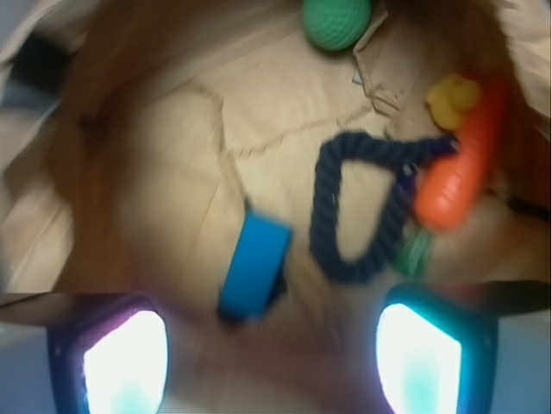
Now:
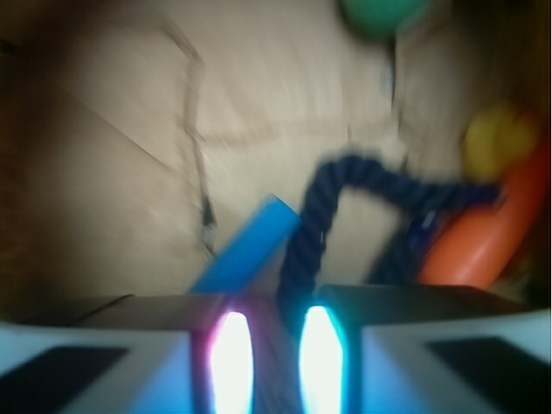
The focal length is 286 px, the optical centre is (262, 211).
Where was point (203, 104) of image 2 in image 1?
[231, 130]
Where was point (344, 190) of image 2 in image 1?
[344, 162]
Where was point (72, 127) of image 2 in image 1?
[144, 167]
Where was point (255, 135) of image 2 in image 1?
[271, 143]
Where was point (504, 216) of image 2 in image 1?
[466, 154]
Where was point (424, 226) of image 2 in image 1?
[406, 176]
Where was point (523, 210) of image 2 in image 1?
[480, 146]
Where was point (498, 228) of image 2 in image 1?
[462, 165]
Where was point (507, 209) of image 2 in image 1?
[467, 149]
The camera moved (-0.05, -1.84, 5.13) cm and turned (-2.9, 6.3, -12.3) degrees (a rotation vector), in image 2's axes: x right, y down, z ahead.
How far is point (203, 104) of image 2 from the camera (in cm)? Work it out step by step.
Match in image 1: (231, 130)
Lens distortion: small
With the camera's turn undone = (231, 130) rotated by (2.9, -6.3, 12.3) degrees = (218, 105)
Shift in x = 218 − 203 = 15 px
Pixels from centre = 218 − 262 = -44 px
Depth = (focal length × move right − pixels from centre × move ahead) ÷ shift = (286 × (-0.05) − (-44) × 5.13) ÷ 15 = (-14.3 − (-225.72)) ÷ 15 = 211.42 ÷ 15 = 14.1 cm
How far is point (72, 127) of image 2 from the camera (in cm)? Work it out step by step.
Match in image 1: (144, 167)
Lens distortion: too large to triangulate
Depth ≈ 13.5 cm
